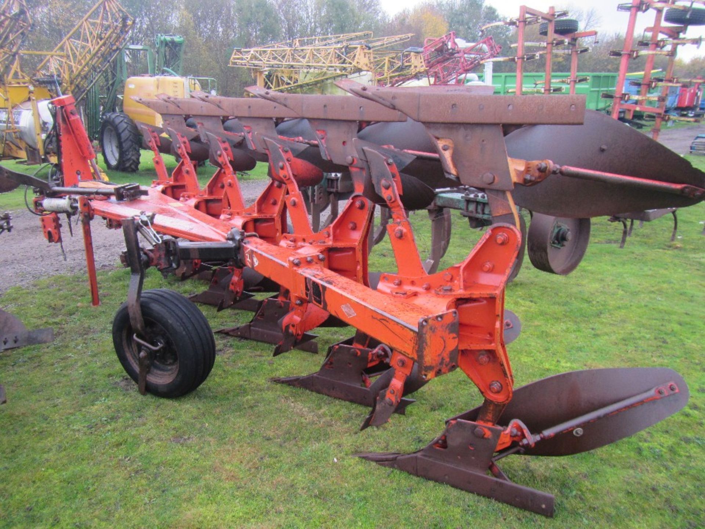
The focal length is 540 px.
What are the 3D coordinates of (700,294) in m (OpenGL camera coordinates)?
(3.52, -0.31, -5.47)

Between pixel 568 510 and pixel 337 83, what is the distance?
8.31 ft

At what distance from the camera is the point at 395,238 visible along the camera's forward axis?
9.32ft

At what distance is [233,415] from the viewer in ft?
10.7

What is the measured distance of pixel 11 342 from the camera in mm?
3602

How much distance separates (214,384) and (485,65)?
1612cm

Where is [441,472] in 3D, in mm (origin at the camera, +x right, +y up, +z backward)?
(432, -1012, -2629)

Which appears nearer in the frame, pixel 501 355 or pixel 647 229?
pixel 501 355

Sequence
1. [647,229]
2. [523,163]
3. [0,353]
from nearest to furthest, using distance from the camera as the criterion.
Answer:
[523,163] → [0,353] → [647,229]

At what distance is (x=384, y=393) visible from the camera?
2.76 meters

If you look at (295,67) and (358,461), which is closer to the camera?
(358,461)

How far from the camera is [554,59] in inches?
832

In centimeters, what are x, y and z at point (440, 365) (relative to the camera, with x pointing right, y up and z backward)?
(39, -45, -241)

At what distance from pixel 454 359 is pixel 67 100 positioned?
172 inches

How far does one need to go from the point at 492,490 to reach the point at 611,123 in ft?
6.15

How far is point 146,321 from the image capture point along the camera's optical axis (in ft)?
11.2

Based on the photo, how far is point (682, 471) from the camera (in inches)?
109

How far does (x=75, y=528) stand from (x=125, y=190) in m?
2.90

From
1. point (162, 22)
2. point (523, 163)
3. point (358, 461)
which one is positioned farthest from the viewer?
point (162, 22)

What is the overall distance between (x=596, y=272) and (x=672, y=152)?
12.6 feet

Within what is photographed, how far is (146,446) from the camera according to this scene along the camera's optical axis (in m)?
2.95

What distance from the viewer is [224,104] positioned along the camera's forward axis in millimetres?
4441

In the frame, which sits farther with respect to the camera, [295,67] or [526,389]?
[295,67]
